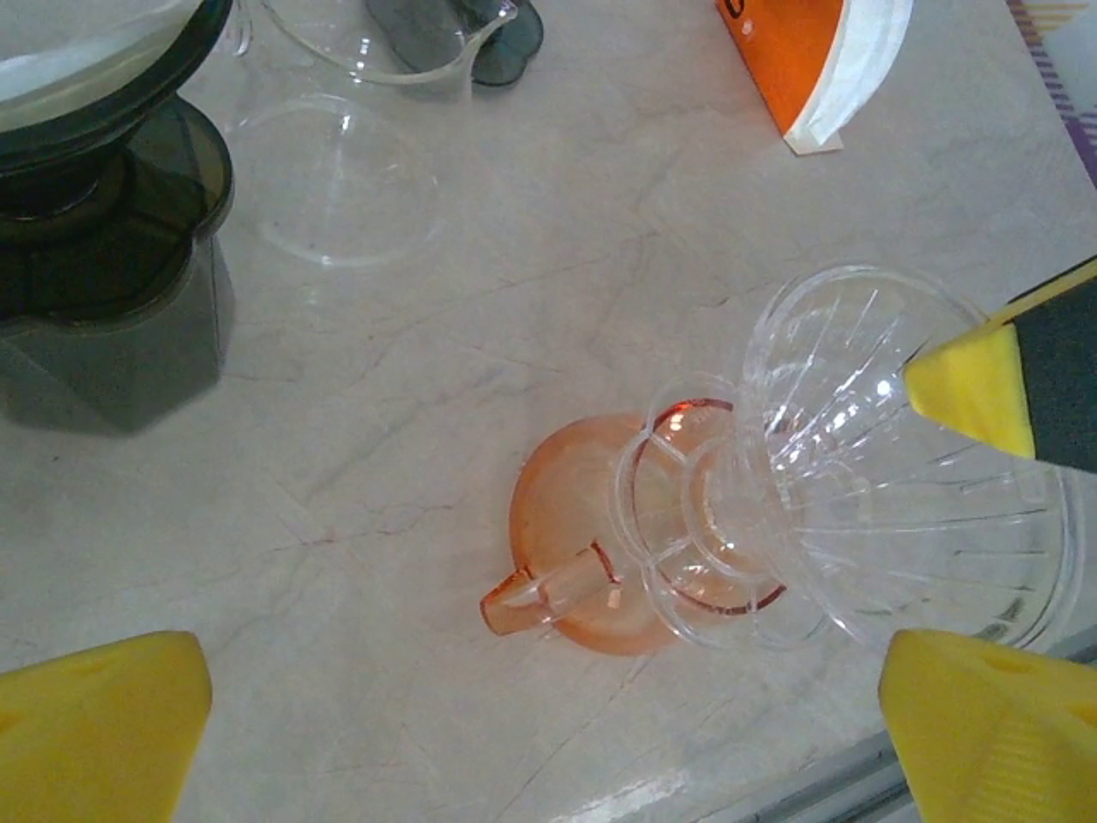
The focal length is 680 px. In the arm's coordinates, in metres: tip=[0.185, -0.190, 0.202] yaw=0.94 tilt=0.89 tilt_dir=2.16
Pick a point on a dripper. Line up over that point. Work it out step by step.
Dripper: at (653, 510)
Going straight down, the gripper lands at: (346, 671)
Gap right in the picture ~ 0.079 m
Gap up in the picture ~ 0.048 m
Picture right, in the arm's axes = (cos(yaw), sin(yaw)) = (cos(0.94), sin(0.94)) = (0.590, 0.808)
Picture up, in the arm's axes = (-sin(yaw), cos(yaw)) = (-0.808, 0.590)
Move = gap right * picture right + gap up * picture up = 0.079 * (0.590, 0.808) + 0.048 * (-0.808, 0.590) = (0.008, 0.092) m
Goal = tip + move = (0.185, -0.190) + (0.008, 0.092) = (0.193, -0.098) m
Distance to move = sqrt(0.008**2 + 0.092**2) = 0.092 m
Already lined up (within 0.02 m)? 0.092 >= 0.02, so no
